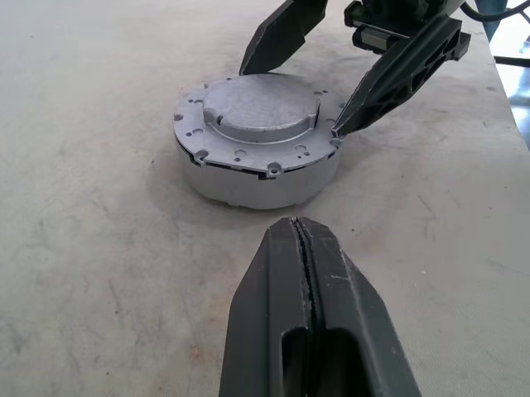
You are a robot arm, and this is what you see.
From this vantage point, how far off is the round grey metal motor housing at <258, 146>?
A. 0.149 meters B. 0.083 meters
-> A. 0.149 meters
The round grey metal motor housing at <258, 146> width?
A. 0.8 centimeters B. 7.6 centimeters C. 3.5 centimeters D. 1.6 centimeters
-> B. 7.6 centimeters
